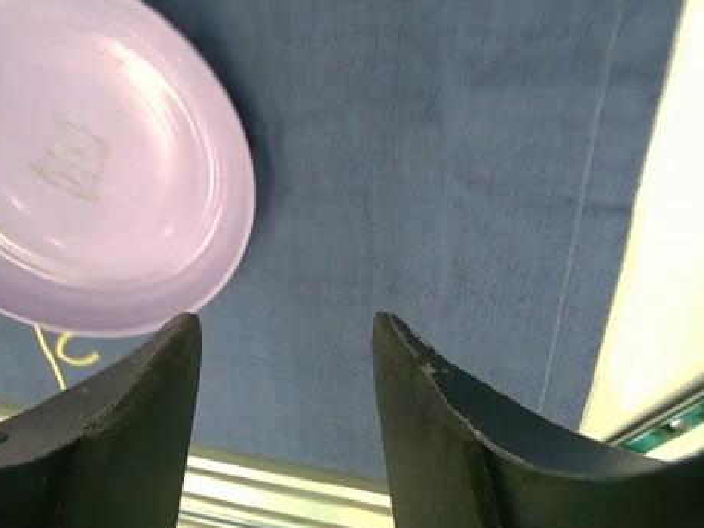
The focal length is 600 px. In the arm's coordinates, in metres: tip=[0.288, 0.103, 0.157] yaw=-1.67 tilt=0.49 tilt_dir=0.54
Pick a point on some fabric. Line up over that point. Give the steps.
Fabric: at (438, 40)
Where the gripper would land: (382, 146)
Error right in the image ~ 0.019 m
Error up in the image ~ 0.047 m
Image right, in the arm's axes = (cos(yaw), sin(yaw)) = (cos(-1.67), sin(-1.67)) = (-0.099, -0.995)
Image up, in the arm's axes = (-sin(yaw), cos(yaw)) = (0.995, -0.099)
Move = error right * image right + error up * image up = 0.019 * (-0.099, -0.995) + 0.047 * (0.995, -0.099) = (0.045, -0.024) m
Target = tip + move = (0.288, 0.103) + (0.045, -0.024) = (0.333, 0.079) m
Length of the move = sqrt(0.045**2 + (-0.024)**2) = 0.051 m
Lined up before the move (within 0.02 m)? 0.051 >= 0.02, so no
